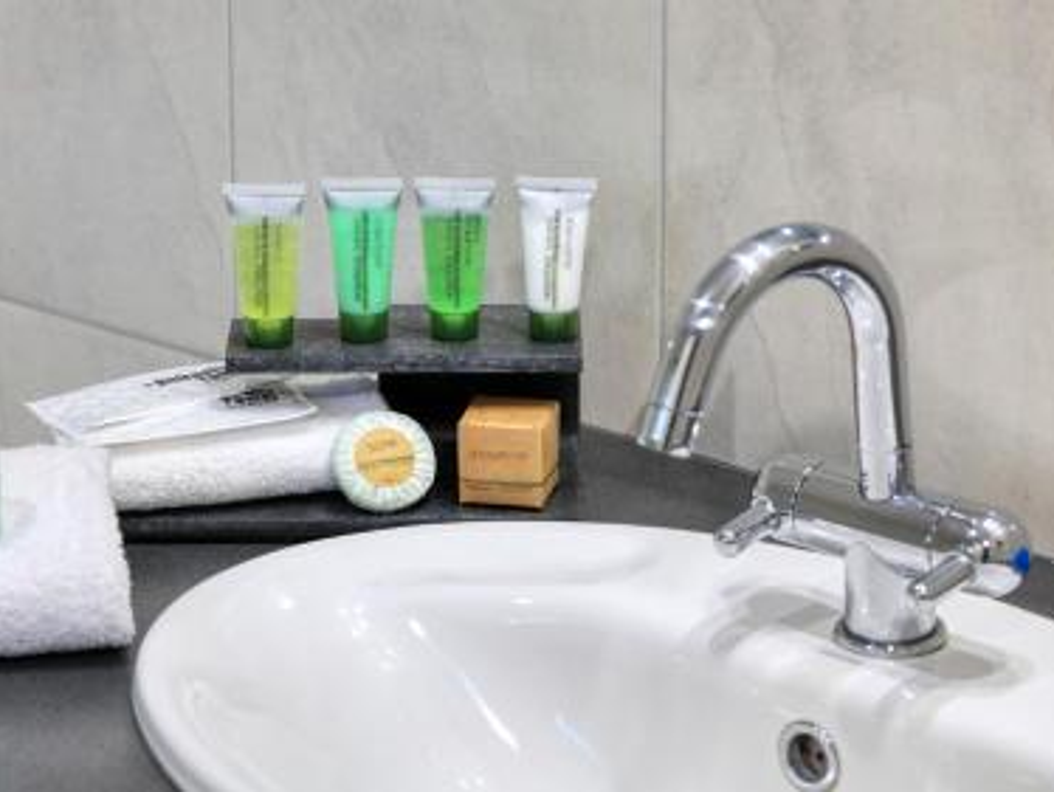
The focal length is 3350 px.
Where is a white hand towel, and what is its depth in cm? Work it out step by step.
Location: (243, 455)
Edges: (114, 494), (384, 407)
Span in the image = √((384 − 114)² + (494 − 407)²) = 284 px
Actual span ≈ 14.6 cm
Depth = focal length × actual span ÷ span in the image = 3350 × 14.6 ÷ 284 = 172.2 cm
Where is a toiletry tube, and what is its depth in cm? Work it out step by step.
Location: (553, 252)
Edges: (553, 339), (556, 178)
Span in the image = √((556 − 553)² + (339 − 178)²) = 161 px
Actual span ≈ 8.4 cm
Depth = focal length × actual span ÷ span in the image = 3350 × 8.4 ÷ 161 = 174.8 cm
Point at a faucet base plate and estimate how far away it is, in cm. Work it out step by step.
Location: (891, 644)
Edges: (832, 638), (942, 644)
Span in the image = √((942 − 832)² + (644 − 638)²) = 110 px
Actual span ≈ 5.0 cm
Depth = focal length × actual span ÷ span in the image = 3350 × 5.0 ÷ 110 = 152.3 cm
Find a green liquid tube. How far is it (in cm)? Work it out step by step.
Location: (362, 255)
Edges: (362, 181), (362, 342)
Span in the image = 342 − 181 = 161 px
Actual span ≈ 8.5 cm
Depth = focal length × actual span ÷ span in the image = 3350 × 8.5 ÷ 161 = 176.9 cm
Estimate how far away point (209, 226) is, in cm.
211.4
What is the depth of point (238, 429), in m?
1.732
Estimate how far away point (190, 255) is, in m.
2.135
